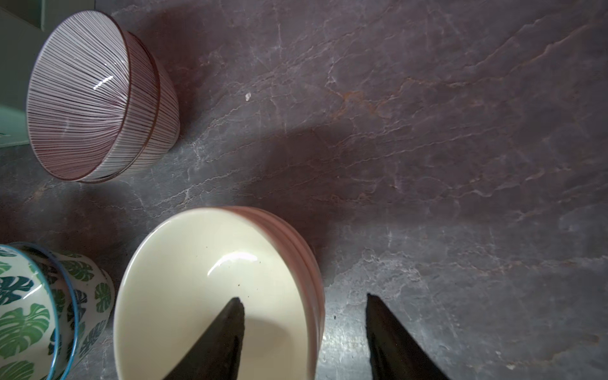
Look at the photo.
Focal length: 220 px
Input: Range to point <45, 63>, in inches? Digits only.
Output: 6
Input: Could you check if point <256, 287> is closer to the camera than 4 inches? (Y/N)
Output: N
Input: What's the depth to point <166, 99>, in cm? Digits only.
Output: 16
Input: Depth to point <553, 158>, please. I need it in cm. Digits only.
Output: 16
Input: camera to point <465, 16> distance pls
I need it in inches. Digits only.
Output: 7
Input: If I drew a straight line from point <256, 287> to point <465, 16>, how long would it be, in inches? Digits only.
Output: 10
